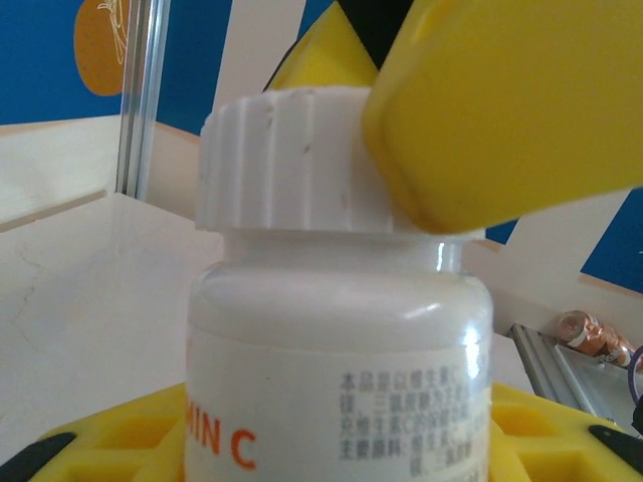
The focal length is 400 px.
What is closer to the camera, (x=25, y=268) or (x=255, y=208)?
(x=255, y=208)

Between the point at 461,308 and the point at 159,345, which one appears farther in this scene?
the point at 159,345

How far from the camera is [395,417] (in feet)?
0.135

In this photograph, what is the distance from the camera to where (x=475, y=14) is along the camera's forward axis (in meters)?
0.035

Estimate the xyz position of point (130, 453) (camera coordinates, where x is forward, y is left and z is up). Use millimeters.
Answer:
(57, 28, -31)

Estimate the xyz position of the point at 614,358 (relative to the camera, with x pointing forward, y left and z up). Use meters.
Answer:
(0.612, -0.458, -0.186)

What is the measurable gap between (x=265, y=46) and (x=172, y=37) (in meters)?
0.157

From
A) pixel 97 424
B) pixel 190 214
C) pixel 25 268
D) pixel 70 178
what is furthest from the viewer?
pixel 190 214

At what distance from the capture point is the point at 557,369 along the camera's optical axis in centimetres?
58.1

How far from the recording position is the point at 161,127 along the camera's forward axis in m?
0.685

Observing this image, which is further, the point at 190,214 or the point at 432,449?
the point at 190,214

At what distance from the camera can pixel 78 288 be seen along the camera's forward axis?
43.8cm

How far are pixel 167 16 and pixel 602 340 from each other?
85.3cm

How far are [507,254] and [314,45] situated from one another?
0.628 m

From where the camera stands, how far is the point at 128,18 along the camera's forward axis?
0.593 m

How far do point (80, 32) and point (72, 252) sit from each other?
29.4 centimetres

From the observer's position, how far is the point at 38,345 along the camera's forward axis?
0.355 meters

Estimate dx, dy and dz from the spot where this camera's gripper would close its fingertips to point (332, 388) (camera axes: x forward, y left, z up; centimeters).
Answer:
(-5.3, 0.1, 2.0)

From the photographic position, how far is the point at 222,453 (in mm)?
45

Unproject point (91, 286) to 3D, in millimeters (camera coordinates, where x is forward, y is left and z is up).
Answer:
(446, 262, -53)

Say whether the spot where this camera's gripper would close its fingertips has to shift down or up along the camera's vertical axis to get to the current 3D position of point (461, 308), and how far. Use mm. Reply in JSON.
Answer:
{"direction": "up", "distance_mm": 26}

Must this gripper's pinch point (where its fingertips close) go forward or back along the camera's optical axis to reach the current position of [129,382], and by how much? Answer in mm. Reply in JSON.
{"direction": "forward", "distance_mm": 255}

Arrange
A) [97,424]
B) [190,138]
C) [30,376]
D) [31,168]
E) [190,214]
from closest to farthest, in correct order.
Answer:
[97,424] < [30,376] < [31,168] < [190,138] < [190,214]

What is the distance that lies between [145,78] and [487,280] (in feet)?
2.153

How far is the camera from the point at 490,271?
65.2cm

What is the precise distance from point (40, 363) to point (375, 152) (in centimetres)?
40.4

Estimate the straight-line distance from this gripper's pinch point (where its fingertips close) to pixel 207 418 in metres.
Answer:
0.051
